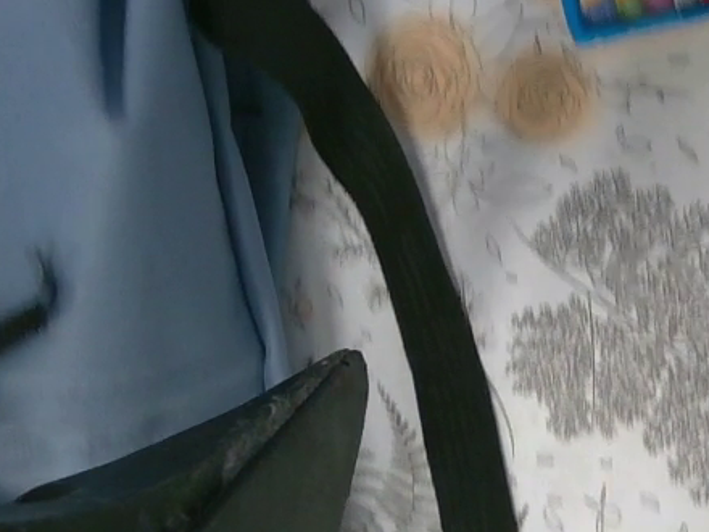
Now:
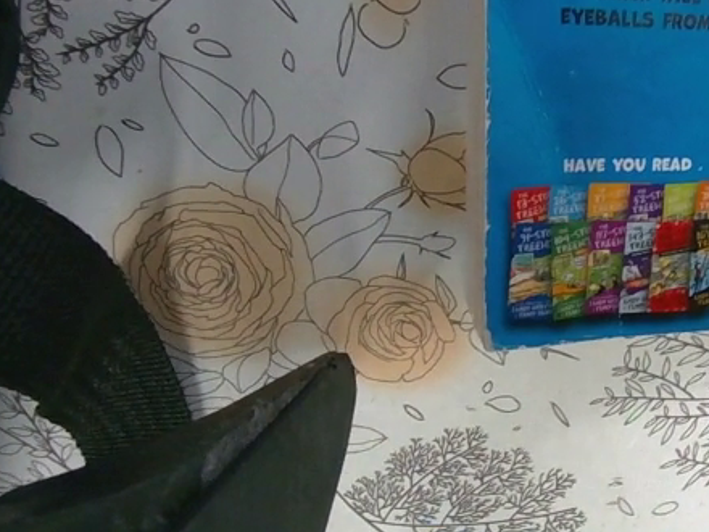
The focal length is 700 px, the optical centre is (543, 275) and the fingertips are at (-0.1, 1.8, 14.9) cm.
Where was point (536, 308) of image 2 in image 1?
[603, 13]
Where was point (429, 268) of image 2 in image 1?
[555, 38]
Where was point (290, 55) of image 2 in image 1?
out of view
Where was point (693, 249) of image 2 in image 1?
out of view
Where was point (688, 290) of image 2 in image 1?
out of view
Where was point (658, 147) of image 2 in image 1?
out of view
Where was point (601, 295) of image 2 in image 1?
out of view
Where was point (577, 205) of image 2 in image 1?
out of view
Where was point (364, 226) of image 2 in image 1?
[507, 16]
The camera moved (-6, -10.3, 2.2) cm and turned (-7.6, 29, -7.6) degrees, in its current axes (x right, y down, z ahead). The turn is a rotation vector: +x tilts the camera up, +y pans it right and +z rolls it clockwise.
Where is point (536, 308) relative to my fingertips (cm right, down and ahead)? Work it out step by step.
Same point in image 1: (603, 13)
Lens distortion: small
Without the rotation = (603, 13) rotated by (7.6, -29, 7.6) degrees = (271, -141)
Disparity in y = -141 - 308 = -449 px
Pixels from centre = -141 - 275 = -416 px
Depth = (focal length * move down - pixels from centre * move ahead) / disparity = (700 * (-10.3) - (-416) * 2.2) / (-449) = (-7210 - (-915.2)) / (-449) = -6294.8 / (-449) = 14.0 cm
Right of the camera = (x - centre x) * depth / focal length = (536 - 543) * 14.0 / 700 = -0.1 cm
Down from the camera = (y - centre y) * depth / focal length = (308 - 275) * 14.0 / 700 = 0.7 cm
Offset = (right, down, depth) - fingertips = (-0.1, 0.7, 14.0) - (-0.1, 1.8, 14.9) = (0.0, -1.1, -0.9) cm
Would the fingertips close on that exact spot? maybe
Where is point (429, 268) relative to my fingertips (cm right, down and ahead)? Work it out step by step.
Same point in image 1: (555, 38)
Lens distortion: small
Without the rotation = (555, 38) rotated by (7.6, -29, 7.6) degrees = (207, -132)
Disparity in y = -132 - 268 = -400 px
Pixels from centre = -132 - 275 = -407 px
Depth = (focal length * move down - pixels from centre * move ahead) / disparity = (700 * (-10.3) - (-407) * 2.2) / (-400) = (-7210 - (-895.4)) / (-400) = -6314.6 / (-400) = 15.8 cm
Right of the camera = (x - centre x) * depth / focal length = (429 - 543) * 15.8 / 700 = -2.6 cm
Down from the camera = (y - centre y) * depth / focal length = (268 - 275) * 15.8 / 700 = -0.2 cm
Offset = (right, down, depth) - fingertips = (-2.6, -0.2, 15.8) - (-0.1, 1.8, 14.9) = (-2.5, -2.0, 0.9) cm
Would the fingertips close on that exact spot? no
